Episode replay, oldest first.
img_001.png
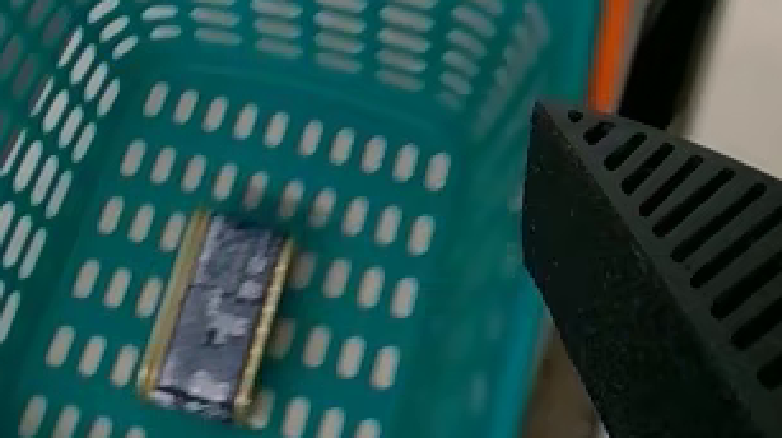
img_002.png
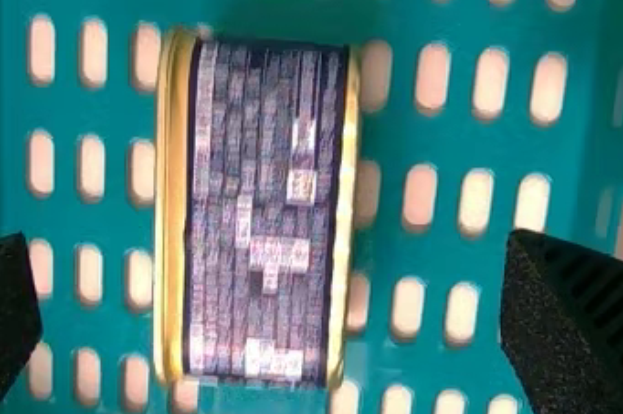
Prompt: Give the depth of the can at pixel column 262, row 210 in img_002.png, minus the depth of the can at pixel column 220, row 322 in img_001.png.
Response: -28.3 centimetres

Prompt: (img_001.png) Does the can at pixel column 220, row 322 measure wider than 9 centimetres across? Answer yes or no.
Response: no

